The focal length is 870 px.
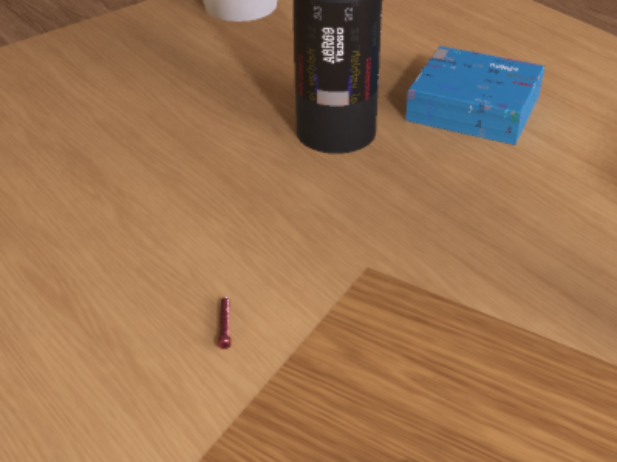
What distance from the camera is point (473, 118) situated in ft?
2.10

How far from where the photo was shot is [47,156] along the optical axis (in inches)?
24.96

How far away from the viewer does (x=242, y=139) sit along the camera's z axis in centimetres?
64.8

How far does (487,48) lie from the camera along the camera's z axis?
0.75 meters

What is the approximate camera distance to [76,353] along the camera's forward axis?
484mm

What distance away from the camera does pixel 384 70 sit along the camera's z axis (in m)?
0.73

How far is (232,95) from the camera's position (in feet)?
2.29

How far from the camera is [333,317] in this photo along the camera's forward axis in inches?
19.77

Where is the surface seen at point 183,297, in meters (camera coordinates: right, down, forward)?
(-0.074, 0.039, 0.517)

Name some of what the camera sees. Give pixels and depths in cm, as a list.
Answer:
- box (475,95): 64.0 cm

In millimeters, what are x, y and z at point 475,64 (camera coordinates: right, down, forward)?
(129, -128, 675)
